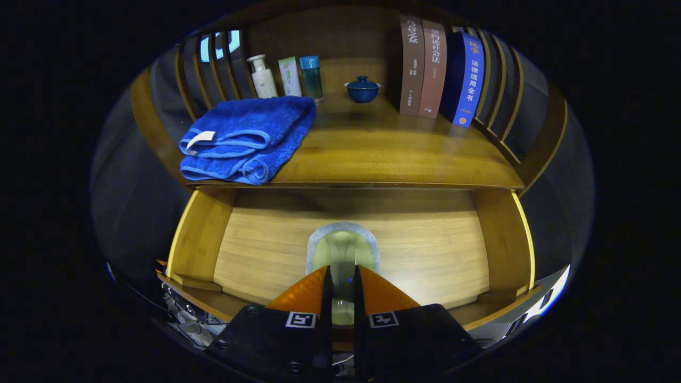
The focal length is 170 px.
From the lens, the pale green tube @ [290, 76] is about 10.1 inches away.
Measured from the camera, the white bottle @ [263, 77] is 9.5 inches away.
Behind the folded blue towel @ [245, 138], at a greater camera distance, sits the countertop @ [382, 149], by 1.7 inches.
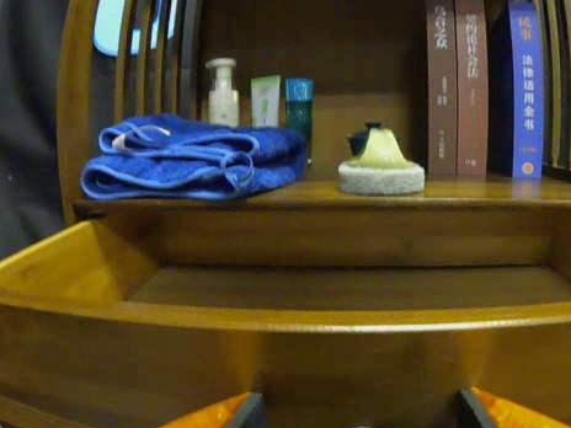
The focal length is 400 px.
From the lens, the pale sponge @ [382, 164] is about 12.4 inches away.
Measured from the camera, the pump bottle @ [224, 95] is 21.3 inches away.
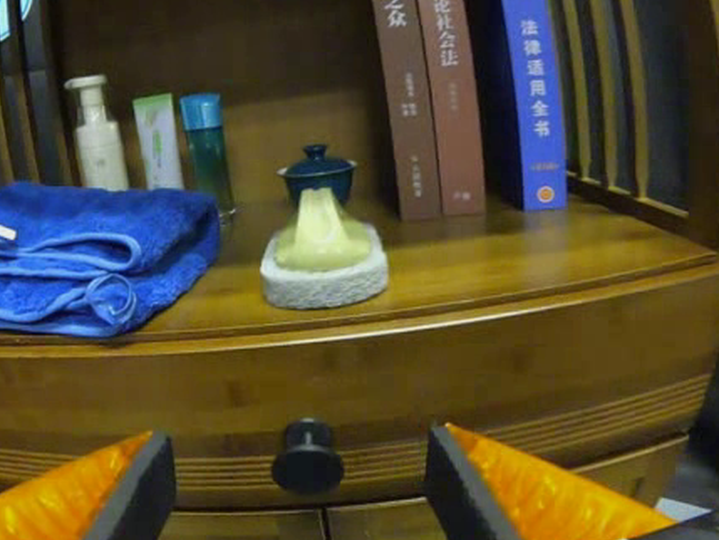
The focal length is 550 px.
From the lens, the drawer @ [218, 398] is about 11.0 inches away.
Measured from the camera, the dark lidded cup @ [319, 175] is 18.8 inches away.
